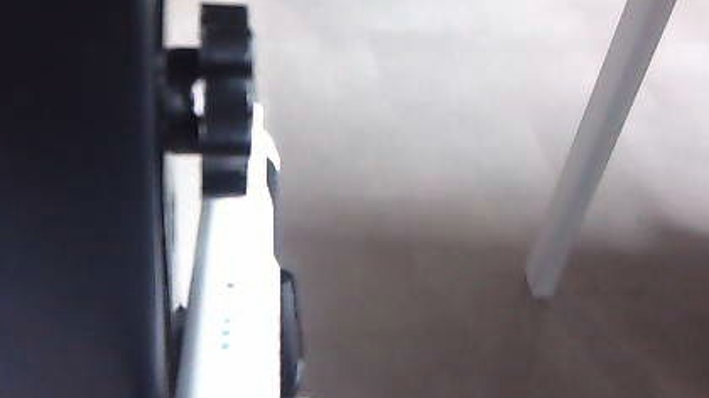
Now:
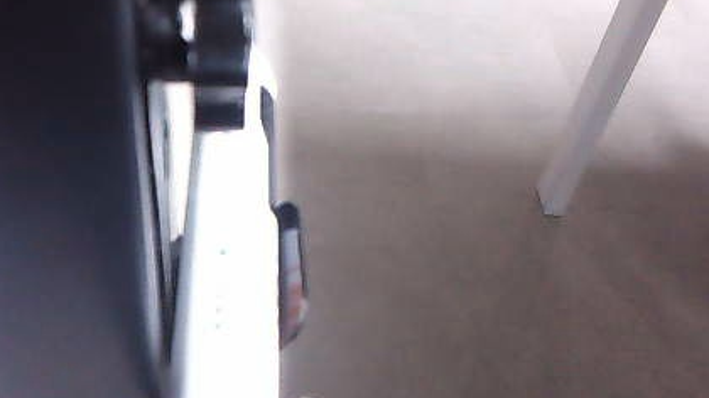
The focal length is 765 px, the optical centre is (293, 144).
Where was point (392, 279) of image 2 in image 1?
[382, 365]
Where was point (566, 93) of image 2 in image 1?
[548, 177]
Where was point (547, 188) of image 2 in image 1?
[534, 270]
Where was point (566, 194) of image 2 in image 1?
[553, 277]
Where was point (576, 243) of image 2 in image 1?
[565, 327]
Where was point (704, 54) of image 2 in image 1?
[681, 139]
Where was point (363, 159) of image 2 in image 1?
[351, 244]
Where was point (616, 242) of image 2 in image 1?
[606, 325]
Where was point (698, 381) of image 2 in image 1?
out of view
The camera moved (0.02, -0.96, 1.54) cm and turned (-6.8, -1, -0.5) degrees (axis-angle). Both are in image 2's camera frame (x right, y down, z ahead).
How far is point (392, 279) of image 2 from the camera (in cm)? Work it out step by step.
Same point in image 1: (382, 365)
Lens distortion: small
Without the rotation = (382, 365) rotated by (6.8, 1, 0.5) degrees = (392, 271)
Disparity in y = 271 - 279 = -8 px, too small to triangulate
Depth ≈ 117.6 cm
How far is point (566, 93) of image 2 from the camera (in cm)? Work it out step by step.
Same point in image 1: (548, 177)
Lens distortion: small
Without the rotation = (548, 177) rotated by (6.8, 1, 0.5) degrees = (563, 88)
Disparity in y = 88 - 93 = -5 px, too small to triangulate
Depth ≈ 149.2 cm
